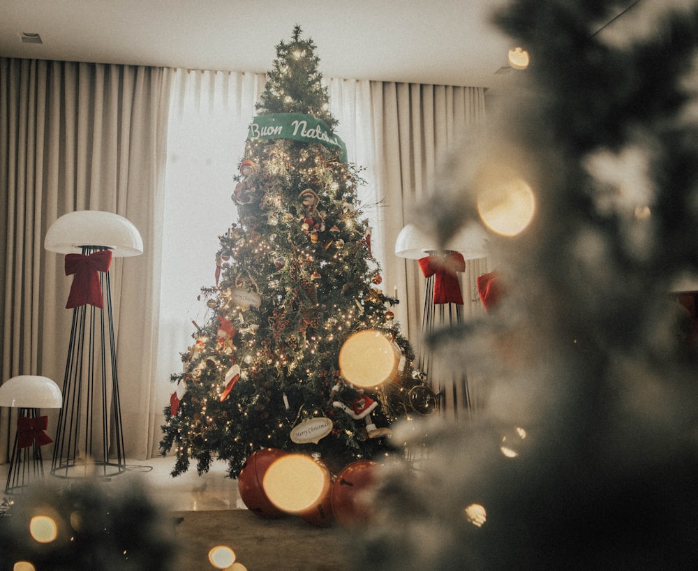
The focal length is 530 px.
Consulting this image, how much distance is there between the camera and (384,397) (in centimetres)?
249

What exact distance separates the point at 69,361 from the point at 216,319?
1108 mm

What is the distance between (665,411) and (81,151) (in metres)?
4.45

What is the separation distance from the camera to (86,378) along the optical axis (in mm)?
3818

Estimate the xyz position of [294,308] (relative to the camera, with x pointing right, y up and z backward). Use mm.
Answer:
(-272, -113, -2619)

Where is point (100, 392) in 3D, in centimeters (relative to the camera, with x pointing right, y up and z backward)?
(-179, -77, -379)

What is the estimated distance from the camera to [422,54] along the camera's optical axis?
402 centimetres

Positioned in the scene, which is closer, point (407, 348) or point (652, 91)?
point (652, 91)

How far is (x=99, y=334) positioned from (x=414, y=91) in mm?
3212

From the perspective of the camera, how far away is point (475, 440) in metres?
0.29

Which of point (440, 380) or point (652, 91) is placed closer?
point (652, 91)

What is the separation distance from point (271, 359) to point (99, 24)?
8.66 feet

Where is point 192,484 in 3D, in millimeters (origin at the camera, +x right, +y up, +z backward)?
(-870, -1112, -2941)

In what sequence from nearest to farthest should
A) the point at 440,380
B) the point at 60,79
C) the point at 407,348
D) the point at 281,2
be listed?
the point at 440,380, the point at 407,348, the point at 281,2, the point at 60,79

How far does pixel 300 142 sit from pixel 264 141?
0.65 ft

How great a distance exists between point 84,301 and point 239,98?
2208 millimetres

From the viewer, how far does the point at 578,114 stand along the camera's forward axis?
267mm

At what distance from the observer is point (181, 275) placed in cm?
406

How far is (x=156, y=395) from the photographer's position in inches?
154

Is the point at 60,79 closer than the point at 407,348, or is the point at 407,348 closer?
the point at 407,348

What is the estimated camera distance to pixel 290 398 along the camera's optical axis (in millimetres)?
2523

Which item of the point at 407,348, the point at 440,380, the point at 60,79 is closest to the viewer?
the point at 440,380

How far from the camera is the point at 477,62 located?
4145mm
